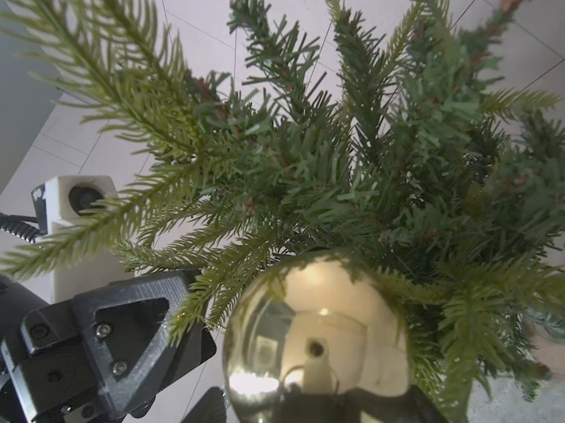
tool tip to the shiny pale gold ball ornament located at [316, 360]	28 millimeters.
